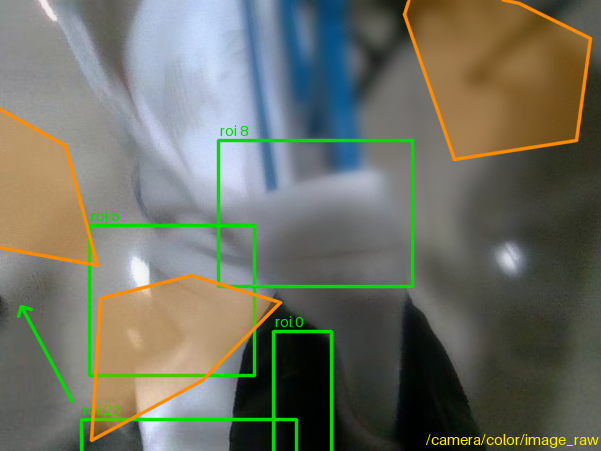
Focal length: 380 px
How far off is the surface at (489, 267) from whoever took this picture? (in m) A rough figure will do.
0.92
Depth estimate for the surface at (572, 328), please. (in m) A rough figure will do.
0.93
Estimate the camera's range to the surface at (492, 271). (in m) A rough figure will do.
0.92
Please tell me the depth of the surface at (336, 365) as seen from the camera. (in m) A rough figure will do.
0.06
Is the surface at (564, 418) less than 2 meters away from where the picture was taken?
yes
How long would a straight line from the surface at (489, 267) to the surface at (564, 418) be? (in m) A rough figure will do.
0.38
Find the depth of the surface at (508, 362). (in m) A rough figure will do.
0.88
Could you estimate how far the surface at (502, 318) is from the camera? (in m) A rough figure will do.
0.90
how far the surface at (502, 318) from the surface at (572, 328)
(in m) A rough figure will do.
0.19
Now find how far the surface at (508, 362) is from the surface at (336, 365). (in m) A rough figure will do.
0.99
